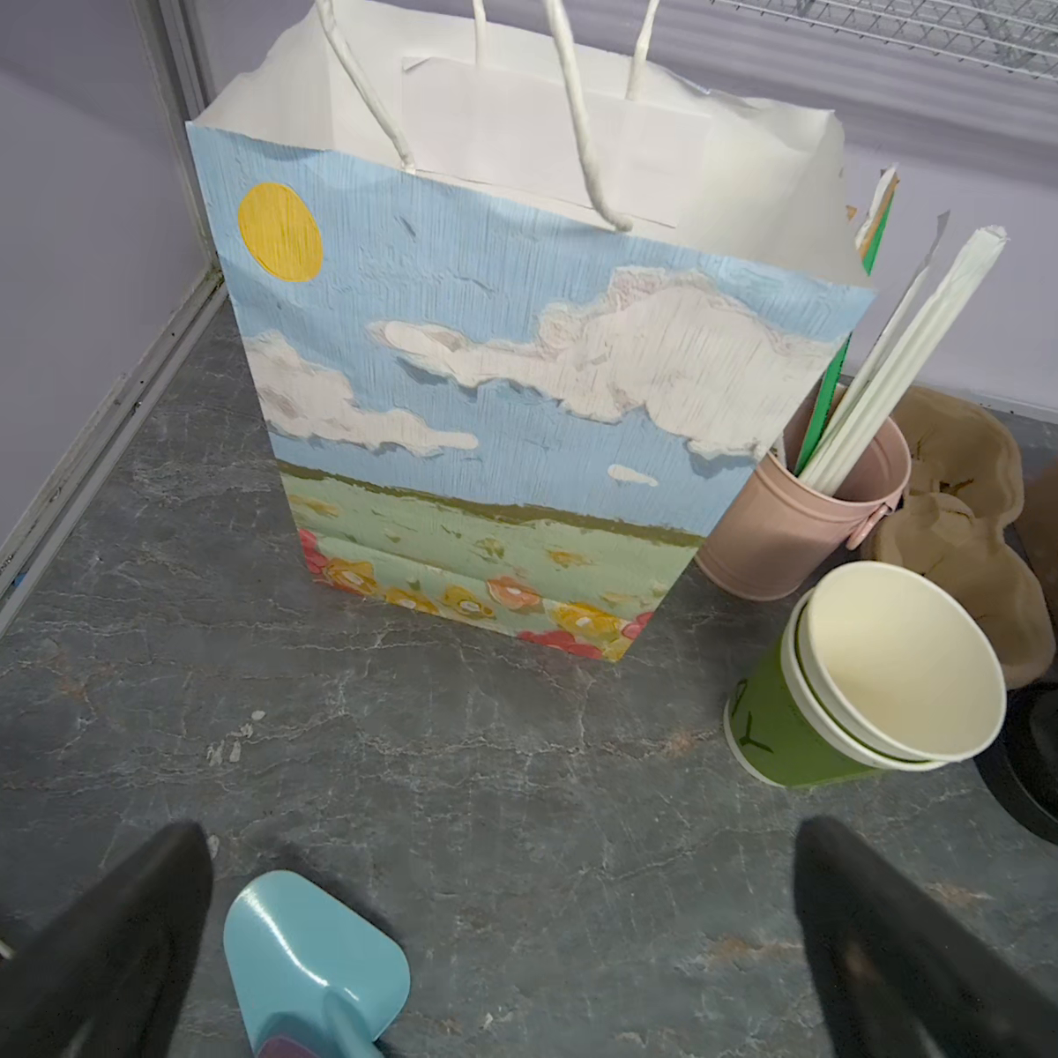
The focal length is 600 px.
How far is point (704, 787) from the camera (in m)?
0.356
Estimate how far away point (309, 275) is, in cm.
20.7
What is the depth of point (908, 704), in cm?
30.6
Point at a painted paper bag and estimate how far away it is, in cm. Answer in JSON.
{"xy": [502, 413], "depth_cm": 23.3}
